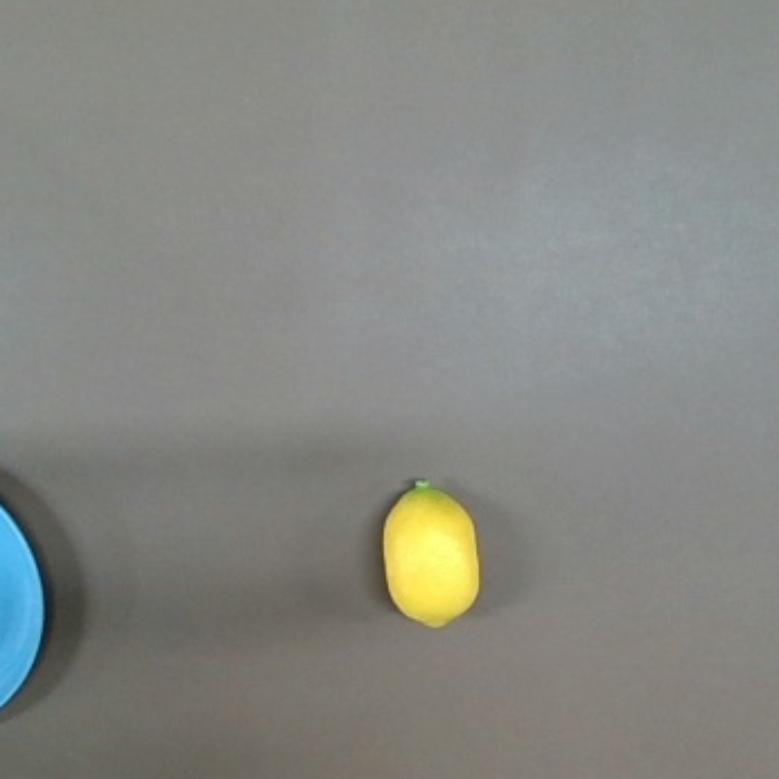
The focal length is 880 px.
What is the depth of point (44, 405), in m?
0.569
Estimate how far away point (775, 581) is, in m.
0.595
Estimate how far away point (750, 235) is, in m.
0.554
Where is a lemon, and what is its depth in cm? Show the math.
Position in the image: (430, 538)
Edges: (431, 484), (431, 626)
Size in pixels = 626 − 484 = 142 px
Physical size ≈ 8.9 cm
Depth = focal length × physical size ÷ size in pixels = 880 × 8.9 ÷ 142 = 55.2 cm
